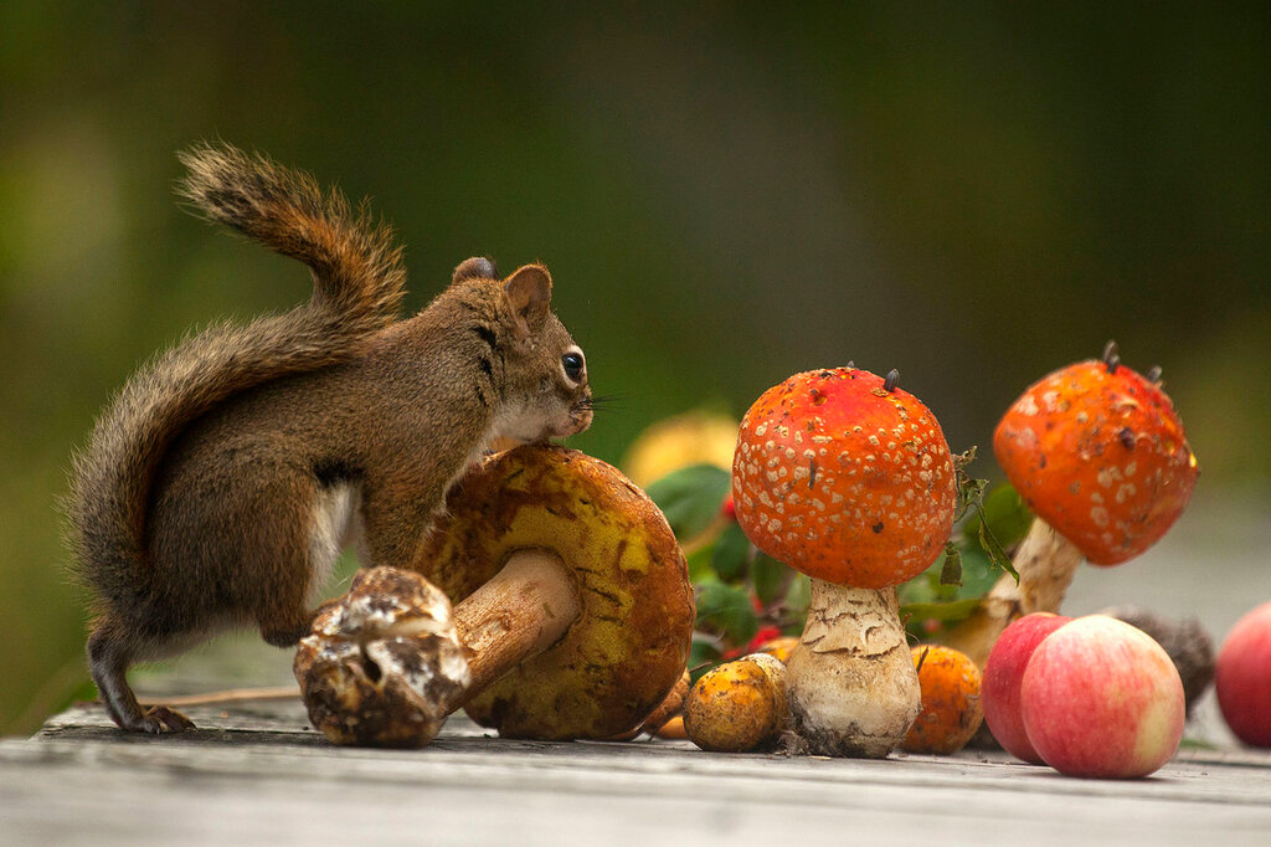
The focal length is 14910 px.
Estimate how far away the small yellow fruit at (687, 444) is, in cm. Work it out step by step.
Opposite edges: (623, 458), (737, 436)
Actual size ≈ 4.1 cm
Size in the image = √((737 − 623)² + (458 − 436)²) = 116 px
Depth = focal length × actual size ÷ size in the image = 14910 × 4.1 ÷ 116 = 527.0 cm
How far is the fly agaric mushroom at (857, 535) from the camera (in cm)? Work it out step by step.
Opposite edges: (843, 365), (843, 757)
Actual size ≈ 12.8 cm
Size in the image = 757 − 365 = 392 px
Depth = focal length × actual size ÷ size in the image = 14910 × 12.8 ÷ 392 = 486.9 cm
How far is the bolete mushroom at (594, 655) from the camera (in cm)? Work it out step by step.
Opposite edges: (552, 444), (552, 741)
Actual size ≈ 9.7 cm
Size in the image = 741 − 444 = 297 px
Depth = focal length × actual size ÷ size in the image = 14910 × 9.7 ÷ 297 = 487.0 cm
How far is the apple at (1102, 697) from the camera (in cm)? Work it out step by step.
Opposite edges: (1019, 697), (1185, 698)
Actual size ≈ 5.4 cm
Size in the image = √((1185 − 1019)² + (698 − 697)²) = 166 px
Depth = focal length × actual size ÷ size in the image = 14910 × 5.4 ÷ 166 = 485.0 cm
